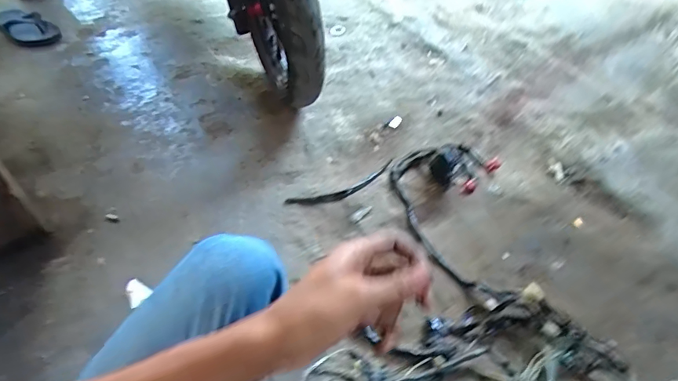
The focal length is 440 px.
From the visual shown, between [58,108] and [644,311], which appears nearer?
[644,311]

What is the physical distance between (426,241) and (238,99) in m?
0.634

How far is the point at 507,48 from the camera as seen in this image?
1384 millimetres

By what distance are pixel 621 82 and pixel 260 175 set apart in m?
1.039

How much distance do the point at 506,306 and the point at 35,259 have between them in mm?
915

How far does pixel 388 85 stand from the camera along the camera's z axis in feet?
4.115

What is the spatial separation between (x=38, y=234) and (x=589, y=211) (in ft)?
3.816

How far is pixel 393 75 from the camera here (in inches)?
50.87

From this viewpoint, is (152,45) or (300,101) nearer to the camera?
(300,101)

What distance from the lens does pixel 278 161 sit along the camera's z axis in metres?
1.037

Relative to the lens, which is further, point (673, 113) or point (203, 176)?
point (673, 113)

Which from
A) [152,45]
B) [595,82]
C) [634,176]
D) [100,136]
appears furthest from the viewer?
[152,45]

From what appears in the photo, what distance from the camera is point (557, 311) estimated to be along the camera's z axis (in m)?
0.792

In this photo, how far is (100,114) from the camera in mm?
1173

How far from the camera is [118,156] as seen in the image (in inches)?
41.59

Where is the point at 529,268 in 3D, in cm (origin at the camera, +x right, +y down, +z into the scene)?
(37.4, 15.3, 86.9)

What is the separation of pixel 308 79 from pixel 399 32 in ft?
1.868

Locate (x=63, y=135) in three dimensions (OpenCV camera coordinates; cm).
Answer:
(-69.8, -14.0, 112.3)

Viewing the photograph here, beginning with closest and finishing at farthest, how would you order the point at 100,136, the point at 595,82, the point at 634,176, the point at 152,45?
the point at 634,176 → the point at 100,136 → the point at 595,82 → the point at 152,45

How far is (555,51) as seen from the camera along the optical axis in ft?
4.501

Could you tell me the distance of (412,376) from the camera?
71.3 centimetres

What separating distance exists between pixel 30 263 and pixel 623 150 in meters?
1.325

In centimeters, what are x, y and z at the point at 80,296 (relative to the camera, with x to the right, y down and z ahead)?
(-47.9, 19.7, 81.9)
